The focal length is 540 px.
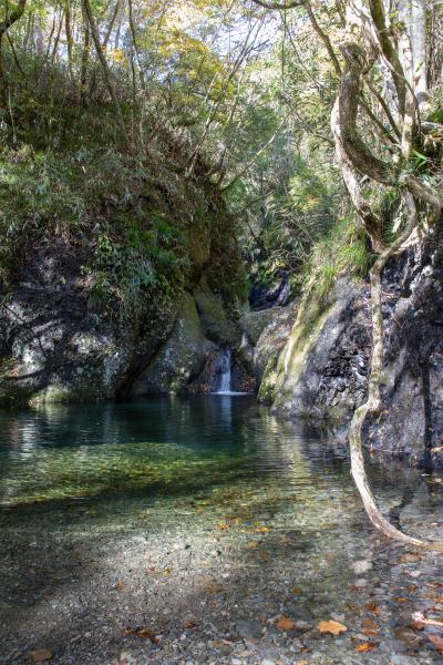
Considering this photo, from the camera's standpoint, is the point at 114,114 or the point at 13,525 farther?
the point at 114,114

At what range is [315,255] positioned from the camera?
11.4 meters

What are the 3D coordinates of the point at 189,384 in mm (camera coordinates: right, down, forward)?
(-910, 1485, 15438)

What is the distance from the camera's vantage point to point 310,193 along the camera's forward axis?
20.0 m

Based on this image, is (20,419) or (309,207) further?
(309,207)

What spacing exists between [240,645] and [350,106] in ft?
17.1

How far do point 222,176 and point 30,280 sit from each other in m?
7.20

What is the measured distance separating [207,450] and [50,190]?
860 centimetres

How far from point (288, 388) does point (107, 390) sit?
522 cm

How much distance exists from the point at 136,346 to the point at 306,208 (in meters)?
8.93

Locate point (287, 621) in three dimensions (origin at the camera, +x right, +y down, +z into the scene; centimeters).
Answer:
(33, 145, 269)

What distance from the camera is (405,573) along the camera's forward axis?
10.5ft

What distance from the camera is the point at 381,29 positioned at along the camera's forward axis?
588 centimetres

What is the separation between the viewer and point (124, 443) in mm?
7785

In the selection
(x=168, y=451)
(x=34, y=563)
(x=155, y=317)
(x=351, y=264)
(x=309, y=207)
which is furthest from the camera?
(x=309, y=207)

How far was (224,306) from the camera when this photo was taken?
59.1 feet

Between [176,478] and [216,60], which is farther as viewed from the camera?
[216,60]

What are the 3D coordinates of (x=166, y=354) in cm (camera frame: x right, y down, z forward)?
(-154, 61, 1503)

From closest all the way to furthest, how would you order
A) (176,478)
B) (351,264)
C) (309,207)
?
(176,478), (351,264), (309,207)

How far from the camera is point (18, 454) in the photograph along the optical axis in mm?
6750

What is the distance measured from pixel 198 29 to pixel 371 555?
51.5 ft

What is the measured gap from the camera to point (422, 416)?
630 cm

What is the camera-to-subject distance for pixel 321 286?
1020 centimetres
